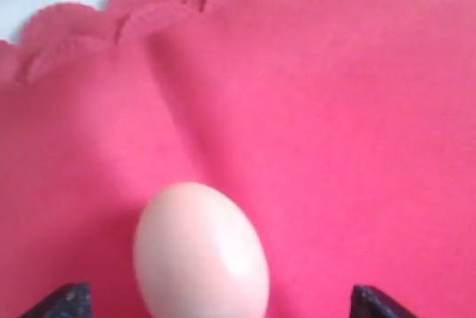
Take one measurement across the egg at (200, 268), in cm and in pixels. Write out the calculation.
Physical size ≈ 4.1 cm
Edge pixels: (138, 285), (263, 251)
Apparent size = sqrt((263 - 138)^2 + (285 - 251)^2) = 130 px
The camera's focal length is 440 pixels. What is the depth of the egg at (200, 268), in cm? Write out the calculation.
Depth = focal length * physical size / apparent size = 440 * 4.1 / 130 = 13.9 cm
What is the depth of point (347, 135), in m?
0.181
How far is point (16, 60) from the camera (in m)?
0.169
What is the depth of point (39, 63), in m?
0.169
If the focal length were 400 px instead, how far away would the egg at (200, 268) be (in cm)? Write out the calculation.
Depth = focal length * physical size / apparent size = 400 * 4.1 / 130 = 12.6 cm
